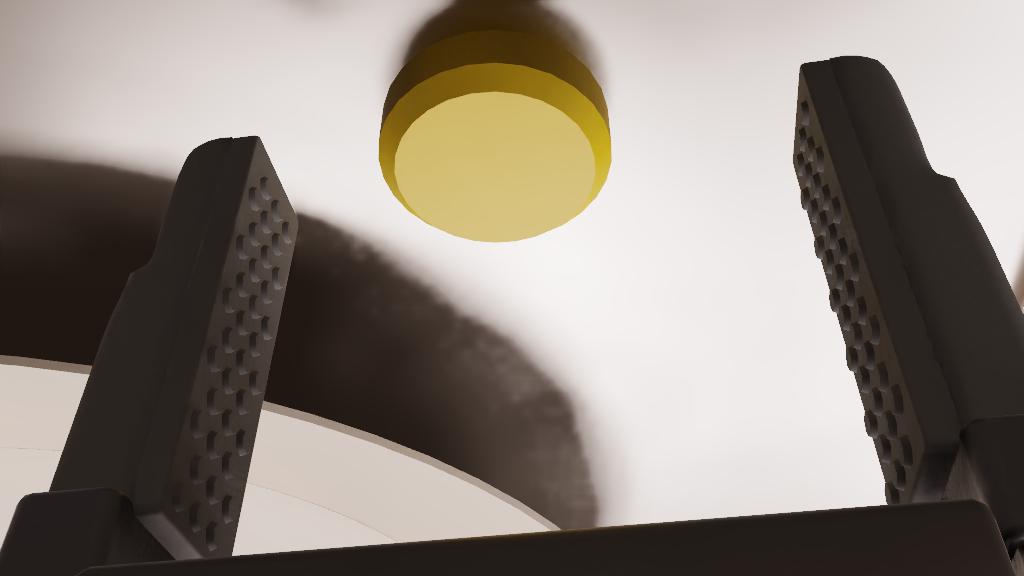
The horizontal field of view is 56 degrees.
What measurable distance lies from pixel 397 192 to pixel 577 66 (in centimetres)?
3.4

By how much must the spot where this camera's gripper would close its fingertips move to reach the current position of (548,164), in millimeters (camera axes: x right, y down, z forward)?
(3, 0, 17)

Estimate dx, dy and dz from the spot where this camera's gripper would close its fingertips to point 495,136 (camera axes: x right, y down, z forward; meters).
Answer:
(-0.005, -0.003, 0.013)

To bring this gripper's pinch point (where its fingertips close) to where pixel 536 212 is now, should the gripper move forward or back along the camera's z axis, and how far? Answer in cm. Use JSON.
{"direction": "forward", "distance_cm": 2.5}

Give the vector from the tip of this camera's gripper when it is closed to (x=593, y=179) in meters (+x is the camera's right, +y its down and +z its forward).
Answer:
(0.010, 0.002, 0.020)

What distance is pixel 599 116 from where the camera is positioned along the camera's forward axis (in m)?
0.143

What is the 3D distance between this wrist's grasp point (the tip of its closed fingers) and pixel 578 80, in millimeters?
18

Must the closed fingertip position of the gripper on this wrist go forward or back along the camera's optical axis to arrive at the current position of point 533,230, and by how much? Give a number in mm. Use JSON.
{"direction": "forward", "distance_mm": 28}

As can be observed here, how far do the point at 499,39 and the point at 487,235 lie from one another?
33 millimetres

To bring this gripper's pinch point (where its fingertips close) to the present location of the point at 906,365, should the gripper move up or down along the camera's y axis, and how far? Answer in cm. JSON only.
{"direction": "down", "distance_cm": 2.6}

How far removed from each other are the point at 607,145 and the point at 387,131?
3.3cm

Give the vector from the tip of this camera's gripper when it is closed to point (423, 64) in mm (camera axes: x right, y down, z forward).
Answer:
(-15, -14, 12)

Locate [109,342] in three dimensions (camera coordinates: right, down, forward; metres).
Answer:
(-0.044, 0.006, 0.105)

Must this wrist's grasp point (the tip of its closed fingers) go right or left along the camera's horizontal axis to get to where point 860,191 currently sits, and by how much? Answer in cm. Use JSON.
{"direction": "right", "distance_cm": 3.5}

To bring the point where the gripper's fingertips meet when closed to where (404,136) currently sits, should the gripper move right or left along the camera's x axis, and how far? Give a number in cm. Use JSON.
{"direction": "left", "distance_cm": 1.8}

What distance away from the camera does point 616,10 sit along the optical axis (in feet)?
0.456

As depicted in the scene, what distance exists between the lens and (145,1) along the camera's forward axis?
138 millimetres

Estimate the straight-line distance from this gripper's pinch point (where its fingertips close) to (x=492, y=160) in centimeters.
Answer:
1.7

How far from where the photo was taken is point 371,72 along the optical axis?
147mm

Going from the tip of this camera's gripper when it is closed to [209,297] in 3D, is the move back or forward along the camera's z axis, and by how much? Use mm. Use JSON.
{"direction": "back", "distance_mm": 21}
